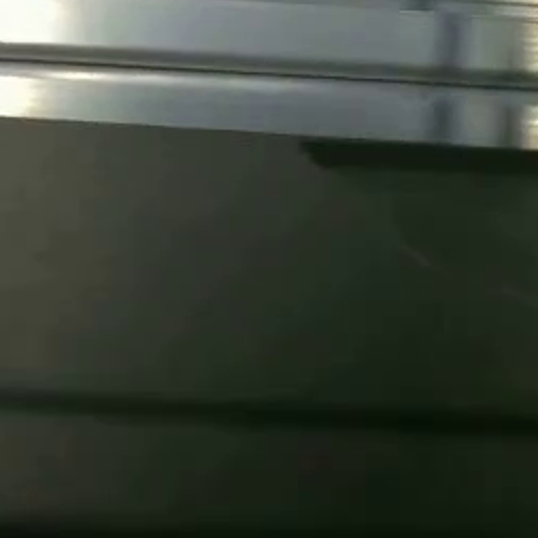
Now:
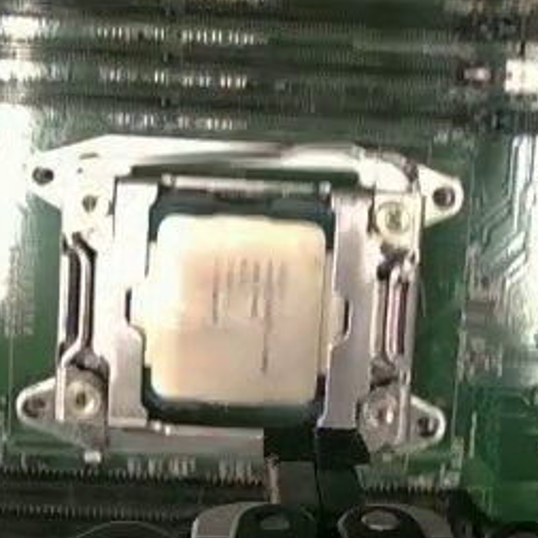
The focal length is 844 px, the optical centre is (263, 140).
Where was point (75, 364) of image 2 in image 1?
out of view
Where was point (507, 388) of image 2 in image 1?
out of view
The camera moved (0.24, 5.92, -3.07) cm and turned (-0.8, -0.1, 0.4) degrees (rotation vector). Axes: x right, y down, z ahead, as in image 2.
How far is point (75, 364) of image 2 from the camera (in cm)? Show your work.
In image 1: out of view, so can't triangulate
Depth by eye ≈ 19.9 cm
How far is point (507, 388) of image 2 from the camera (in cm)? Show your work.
In image 1: out of view, so can't triangulate
Depth by eye ≈ 20.6 cm
